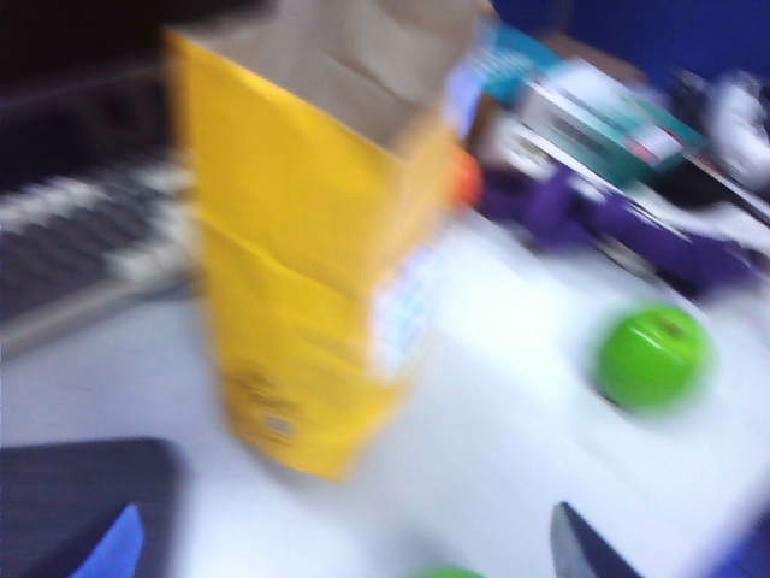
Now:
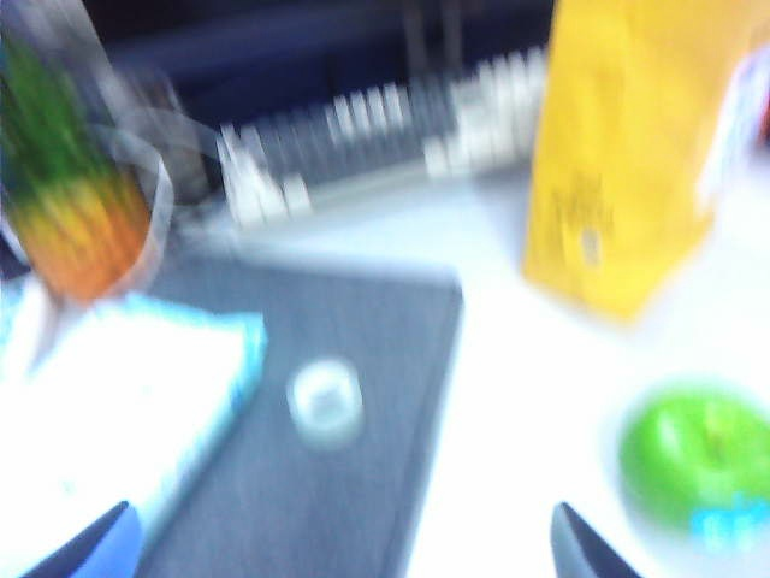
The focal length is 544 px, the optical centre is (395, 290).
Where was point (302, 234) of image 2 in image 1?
out of view
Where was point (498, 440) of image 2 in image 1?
out of view
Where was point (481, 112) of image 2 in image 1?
[182, 209]
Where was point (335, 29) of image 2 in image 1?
out of view
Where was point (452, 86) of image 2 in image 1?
[143, 174]
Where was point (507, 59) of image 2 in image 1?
hidden
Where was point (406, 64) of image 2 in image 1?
[77, 148]
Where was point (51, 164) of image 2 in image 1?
out of view
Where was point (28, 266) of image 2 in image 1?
out of view
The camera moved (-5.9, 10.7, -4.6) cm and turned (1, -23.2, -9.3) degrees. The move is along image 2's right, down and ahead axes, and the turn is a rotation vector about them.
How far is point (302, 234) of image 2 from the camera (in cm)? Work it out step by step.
Same point in image 1: out of view, so can't triangulate
Estimated depth ≈ 51.6 cm
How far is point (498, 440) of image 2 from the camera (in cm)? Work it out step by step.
Same point in image 1: out of view, so can't triangulate
Estimated depth ≈ 34.3 cm
